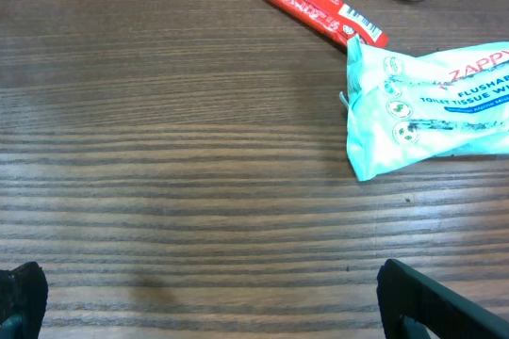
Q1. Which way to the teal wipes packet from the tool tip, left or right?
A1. right

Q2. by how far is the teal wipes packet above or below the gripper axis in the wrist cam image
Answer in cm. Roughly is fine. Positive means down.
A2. -3

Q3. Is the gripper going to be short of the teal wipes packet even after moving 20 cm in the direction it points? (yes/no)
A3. No

